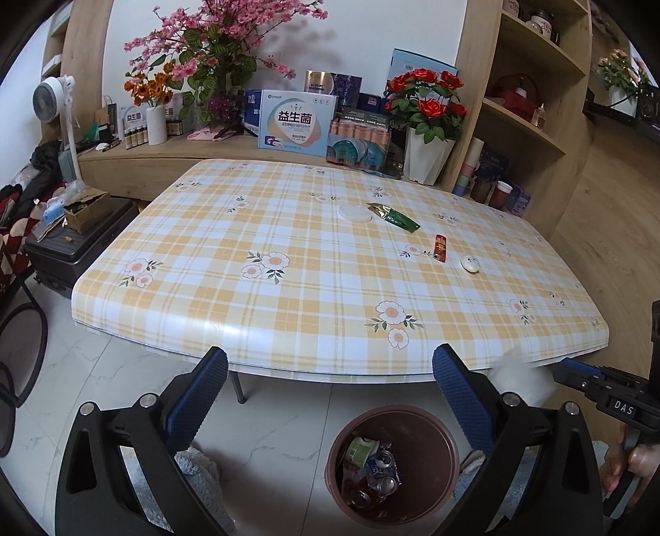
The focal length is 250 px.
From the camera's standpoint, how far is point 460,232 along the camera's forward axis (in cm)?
52.6

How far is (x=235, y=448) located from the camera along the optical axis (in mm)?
523

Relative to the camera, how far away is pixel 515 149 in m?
0.844

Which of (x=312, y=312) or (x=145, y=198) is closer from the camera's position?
(x=312, y=312)

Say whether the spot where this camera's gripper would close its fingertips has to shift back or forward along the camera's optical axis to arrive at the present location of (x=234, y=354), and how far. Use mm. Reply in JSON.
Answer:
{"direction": "forward", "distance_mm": 124}

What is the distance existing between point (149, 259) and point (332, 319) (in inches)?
11.01

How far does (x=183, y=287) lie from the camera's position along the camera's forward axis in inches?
11.30

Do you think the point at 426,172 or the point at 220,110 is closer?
the point at 426,172

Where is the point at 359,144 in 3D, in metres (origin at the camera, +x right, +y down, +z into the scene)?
(0.099, -0.418, 0.738)

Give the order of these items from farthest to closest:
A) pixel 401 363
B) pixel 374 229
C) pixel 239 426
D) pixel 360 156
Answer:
pixel 360 156 → pixel 239 426 → pixel 374 229 → pixel 401 363

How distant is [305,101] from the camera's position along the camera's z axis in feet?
2.387

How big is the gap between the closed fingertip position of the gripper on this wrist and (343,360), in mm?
148

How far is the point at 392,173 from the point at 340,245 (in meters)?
0.556

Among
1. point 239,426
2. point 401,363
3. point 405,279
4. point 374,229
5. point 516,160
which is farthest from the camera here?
point 516,160

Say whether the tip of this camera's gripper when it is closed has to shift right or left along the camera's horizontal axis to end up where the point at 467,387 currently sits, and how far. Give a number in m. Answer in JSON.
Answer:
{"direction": "right", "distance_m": 0.050}

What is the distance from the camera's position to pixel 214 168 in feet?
1.928

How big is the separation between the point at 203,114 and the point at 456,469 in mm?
1478

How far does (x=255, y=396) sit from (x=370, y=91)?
1.237m

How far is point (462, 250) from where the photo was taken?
0.465 metres

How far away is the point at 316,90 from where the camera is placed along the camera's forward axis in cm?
78.5

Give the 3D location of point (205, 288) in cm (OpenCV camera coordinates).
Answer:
(-15.4, 1.8, 29.3)

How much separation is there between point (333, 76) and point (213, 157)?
1.771ft

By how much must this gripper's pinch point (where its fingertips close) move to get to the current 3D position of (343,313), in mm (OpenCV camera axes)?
(19, 13, 172)

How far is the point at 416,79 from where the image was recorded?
0.564 meters

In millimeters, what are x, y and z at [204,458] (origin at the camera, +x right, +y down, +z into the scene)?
(-301, 449, 443)

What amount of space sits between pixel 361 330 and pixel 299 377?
8.9 centimetres

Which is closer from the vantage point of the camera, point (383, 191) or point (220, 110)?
point (383, 191)
